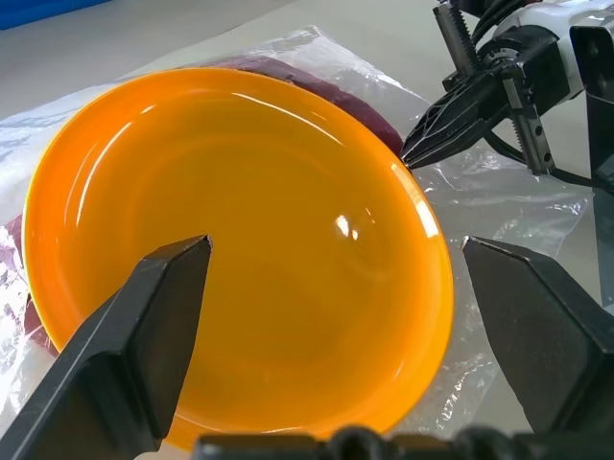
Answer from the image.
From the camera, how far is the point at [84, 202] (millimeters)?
137 millimeters.
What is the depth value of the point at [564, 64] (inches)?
8.3 inches.
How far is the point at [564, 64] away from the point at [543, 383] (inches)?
8.4 inches.
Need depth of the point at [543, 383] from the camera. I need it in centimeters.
7.1 centimeters.
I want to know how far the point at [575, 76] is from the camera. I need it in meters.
0.215 meters.
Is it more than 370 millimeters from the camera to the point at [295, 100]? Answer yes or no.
No.
